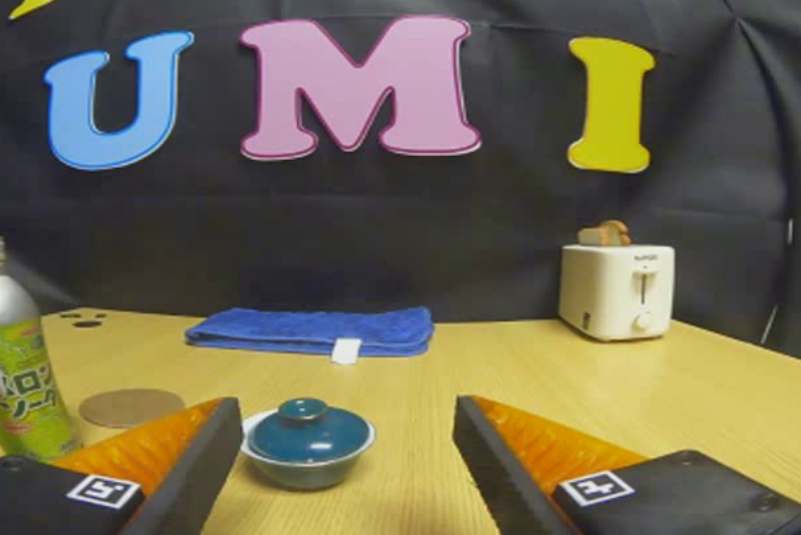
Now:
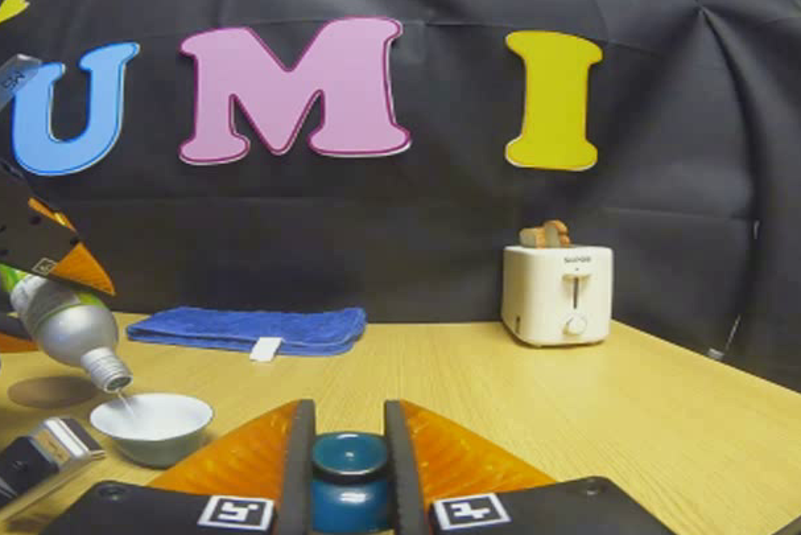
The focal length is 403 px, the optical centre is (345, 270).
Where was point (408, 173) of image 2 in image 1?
[473, 173]
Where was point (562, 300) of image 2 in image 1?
[632, 296]
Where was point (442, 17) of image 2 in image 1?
[506, 20]
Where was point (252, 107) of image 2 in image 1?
[320, 102]
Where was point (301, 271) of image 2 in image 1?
[369, 270]
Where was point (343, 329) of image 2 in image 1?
[417, 329]
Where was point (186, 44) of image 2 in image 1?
[247, 34]
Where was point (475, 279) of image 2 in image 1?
[533, 278]
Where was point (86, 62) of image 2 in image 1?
[134, 51]
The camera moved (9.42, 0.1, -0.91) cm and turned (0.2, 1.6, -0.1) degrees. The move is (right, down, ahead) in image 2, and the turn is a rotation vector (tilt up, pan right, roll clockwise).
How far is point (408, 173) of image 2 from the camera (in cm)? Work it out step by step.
Same point in image 1: (473, 173)
Lens distortion: too large to triangulate
Depth by eye: about 60.1 cm
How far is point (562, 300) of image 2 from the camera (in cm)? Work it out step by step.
Same point in image 1: (632, 296)
Lens distortion: too large to triangulate
Depth by eye: about 45.7 cm
